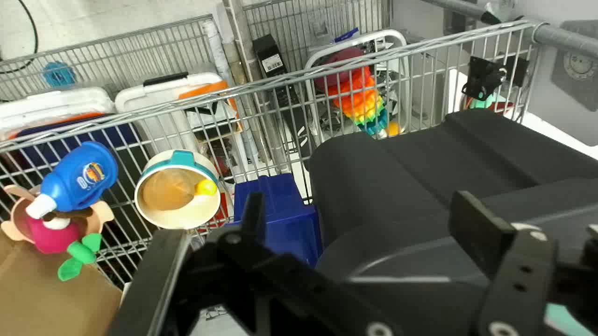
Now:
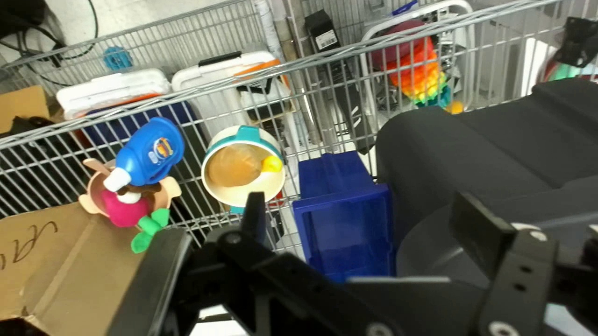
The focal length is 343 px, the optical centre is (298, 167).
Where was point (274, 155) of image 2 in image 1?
[208, 178]
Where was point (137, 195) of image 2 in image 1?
[66, 220]
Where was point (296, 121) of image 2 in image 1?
[245, 140]
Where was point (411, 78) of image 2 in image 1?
[351, 103]
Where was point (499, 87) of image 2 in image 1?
[429, 112]
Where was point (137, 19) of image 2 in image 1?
[81, 35]
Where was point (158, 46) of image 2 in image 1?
[102, 64]
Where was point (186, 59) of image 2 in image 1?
[133, 76]
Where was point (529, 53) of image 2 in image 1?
[452, 83]
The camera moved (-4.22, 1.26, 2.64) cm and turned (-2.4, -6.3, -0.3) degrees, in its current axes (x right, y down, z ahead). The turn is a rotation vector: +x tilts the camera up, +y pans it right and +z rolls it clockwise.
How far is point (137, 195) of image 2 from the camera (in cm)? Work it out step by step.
Same point in image 1: (66, 220)
Lens distortion: small
Without the rotation = (66, 220) rotated by (2.4, 6.3, 0.3) degrees = (118, 201)
Shift in x = 118 - 137 = -19 px
Pixels from centre = 118 - 298 = -180 px
Depth = (focal length · move right - pixels from centre · move ahead) / shift = (343 · (-4.22) - (-180) · 2.64) / (-19) = (-1447.46 - (-475.2)) / (-19) = -972.26 / (-19) = 51.2 cm
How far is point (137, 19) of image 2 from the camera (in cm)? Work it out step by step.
Same point in image 1: (81, 35)
Lens distortion: small
Without the rotation = (81, 35) rotated by (2.4, 6.3, 0.3) degrees = (128, 26)
Shift in x = 128 - 137 = -9 px, too small to triangulate
Depth by eye ≈ 109.7 cm
